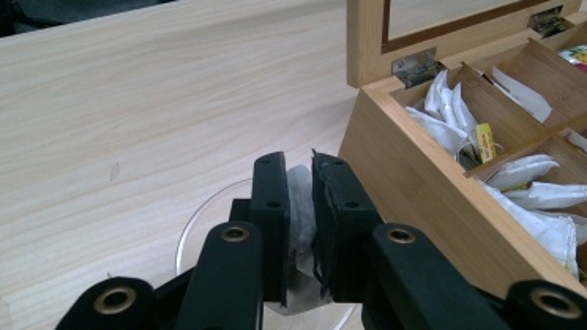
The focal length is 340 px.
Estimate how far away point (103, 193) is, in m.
0.251
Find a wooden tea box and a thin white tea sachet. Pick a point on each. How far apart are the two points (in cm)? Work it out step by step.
Wooden tea box: at (428, 195), depth: about 19.5 cm
Thin white tea sachet: at (529, 98), depth: about 23.7 cm
Difference across the image: about 11.0 cm
Depth difference = 23.7 - 19.5 = 4.2 cm
Distance = sqrt(difference across the image^2 + depth difference^2) = sqrt(11.0^2 + 4.2^2) = 11.8 cm
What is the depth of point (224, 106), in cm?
30.7
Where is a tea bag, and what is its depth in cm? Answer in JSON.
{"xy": [519, 171], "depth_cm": 19.0}
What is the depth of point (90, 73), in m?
0.329
